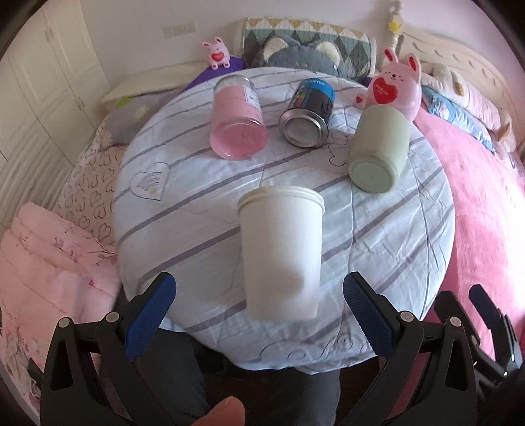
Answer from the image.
Looking at a transparency of this image from the side where it reads correctly, is the pink rabbit toy to the left or right?
Answer: right
If this photo were cropped to just its left half, would most of the pink rabbit toy survive the crop?
Answer: no
If the white paper cup at [281, 252] were pulled directly toward the green cup at [381, 151], would it move to the left or right in the image?
Answer: right
If the camera fired its flash, would the pink jar catch more of that light than the white paper cup at [281, 252]?
Answer: no
If the camera panned left, would the green cup at [381, 151]'s distance from the centre of the view grow?
Answer: yes
If the pink rabbit toy were perfectly sharp in this shot, would any blur on the white paper cup at [281, 252] come from it being behind the focus or in front of the focus?
Answer: in front of the focus
